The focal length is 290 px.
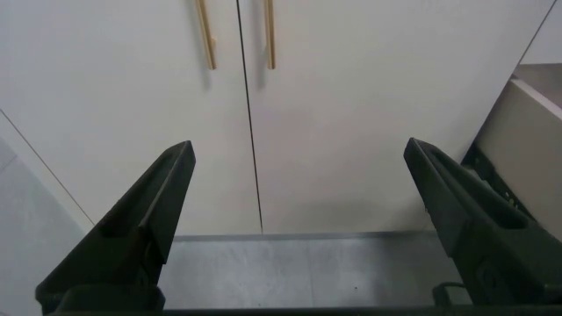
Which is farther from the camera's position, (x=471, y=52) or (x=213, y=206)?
(x=213, y=206)

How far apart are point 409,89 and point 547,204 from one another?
0.25 meters

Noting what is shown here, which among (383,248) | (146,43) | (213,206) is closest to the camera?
(146,43)

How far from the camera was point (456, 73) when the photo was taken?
41.8 cm

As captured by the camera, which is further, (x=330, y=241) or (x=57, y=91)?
(x=330, y=241)

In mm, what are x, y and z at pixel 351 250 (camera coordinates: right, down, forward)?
(197, 246, 788)

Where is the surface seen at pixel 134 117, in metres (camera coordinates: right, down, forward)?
(-0.230, -0.070, 0.452)

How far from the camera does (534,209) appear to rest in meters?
0.42

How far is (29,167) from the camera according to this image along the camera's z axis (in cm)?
51.8

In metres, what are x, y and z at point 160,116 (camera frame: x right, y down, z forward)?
(-0.189, -0.071, 0.453)

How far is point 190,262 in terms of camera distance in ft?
2.53

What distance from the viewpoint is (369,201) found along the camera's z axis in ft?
2.03

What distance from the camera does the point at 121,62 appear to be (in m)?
0.39

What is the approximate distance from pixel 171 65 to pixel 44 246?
470 millimetres

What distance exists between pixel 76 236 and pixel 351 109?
65.7cm

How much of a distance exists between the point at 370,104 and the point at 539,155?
0.807 feet

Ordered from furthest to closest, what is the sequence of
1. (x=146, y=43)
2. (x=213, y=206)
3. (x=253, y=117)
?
(x=213, y=206), (x=253, y=117), (x=146, y=43)

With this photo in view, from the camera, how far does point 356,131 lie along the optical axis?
48.6 cm

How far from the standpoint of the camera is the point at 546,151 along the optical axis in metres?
0.39

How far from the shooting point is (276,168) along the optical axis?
0.54 metres

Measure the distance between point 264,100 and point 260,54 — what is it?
72 millimetres

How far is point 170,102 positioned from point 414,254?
28.25 inches

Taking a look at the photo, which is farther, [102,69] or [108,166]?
[108,166]
